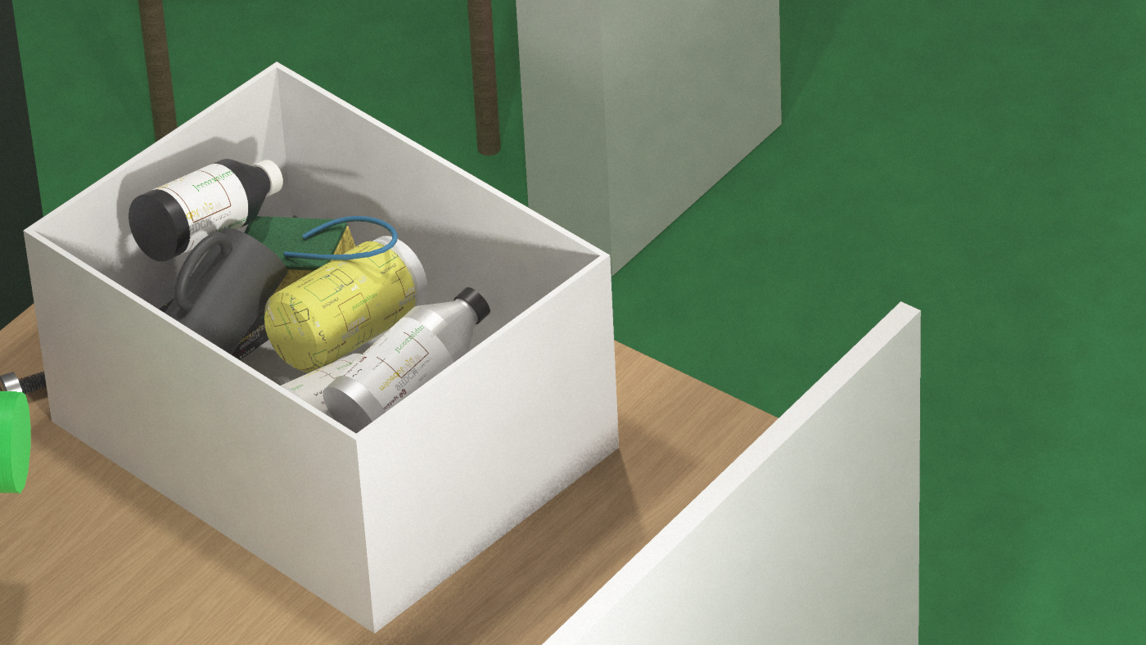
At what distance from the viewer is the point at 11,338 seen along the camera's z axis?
14.784ft

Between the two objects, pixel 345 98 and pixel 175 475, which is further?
pixel 345 98

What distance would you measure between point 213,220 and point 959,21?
2.000 metres

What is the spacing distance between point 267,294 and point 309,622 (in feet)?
0.956

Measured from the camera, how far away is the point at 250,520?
4.259 metres

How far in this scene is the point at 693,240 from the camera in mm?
5853

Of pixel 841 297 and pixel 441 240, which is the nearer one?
pixel 441 240

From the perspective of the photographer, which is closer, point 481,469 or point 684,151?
point 481,469

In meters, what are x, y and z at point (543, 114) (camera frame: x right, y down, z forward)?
(-0.033, -0.236, 5.716)

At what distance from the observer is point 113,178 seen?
14.196ft

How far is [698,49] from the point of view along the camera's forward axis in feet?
18.911

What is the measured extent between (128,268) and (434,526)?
1.305 feet

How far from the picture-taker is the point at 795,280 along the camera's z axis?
19.005 ft

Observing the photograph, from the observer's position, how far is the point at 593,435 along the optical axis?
432.8 cm

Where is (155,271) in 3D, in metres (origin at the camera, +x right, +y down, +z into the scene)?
(-0.367, -0.045, 4.428)

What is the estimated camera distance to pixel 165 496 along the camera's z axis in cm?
434.4

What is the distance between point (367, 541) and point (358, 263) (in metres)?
0.281
